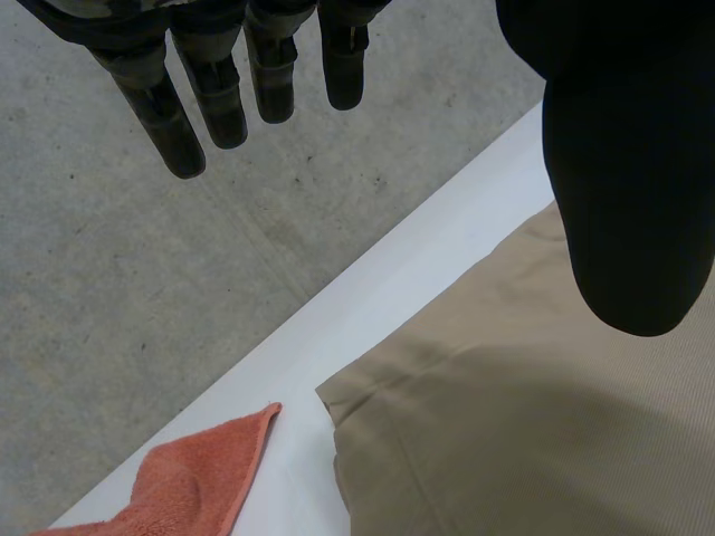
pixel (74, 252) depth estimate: 54 centimeters
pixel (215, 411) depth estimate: 50 centimeters
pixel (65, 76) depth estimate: 53 centimeters
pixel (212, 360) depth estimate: 61 centimeters
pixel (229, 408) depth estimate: 48 centimeters
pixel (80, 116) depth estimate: 54 centimeters
